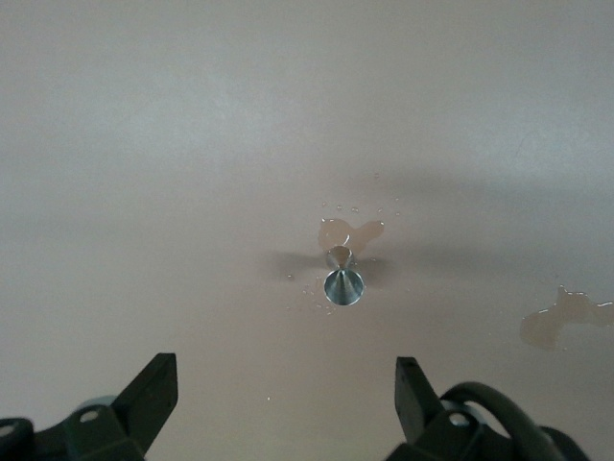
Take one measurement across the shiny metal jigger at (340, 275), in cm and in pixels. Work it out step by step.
Actual size ≈ 3.8 cm
Opposite edges: (328, 275), (359, 275)
Size in the image = 359 - 328 = 31 px
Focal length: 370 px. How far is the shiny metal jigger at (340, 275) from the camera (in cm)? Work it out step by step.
Depth = focal length · actual size / size in the image = 370 · 3.8 / 31 = 45.4 cm
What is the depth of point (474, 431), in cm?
10.1
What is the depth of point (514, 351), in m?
0.58
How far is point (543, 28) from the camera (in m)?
0.48
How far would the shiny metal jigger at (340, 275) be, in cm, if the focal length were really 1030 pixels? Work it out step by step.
Depth = focal length · actual size / size in the image = 1030 · 3.8 / 31 = 126.3 cm
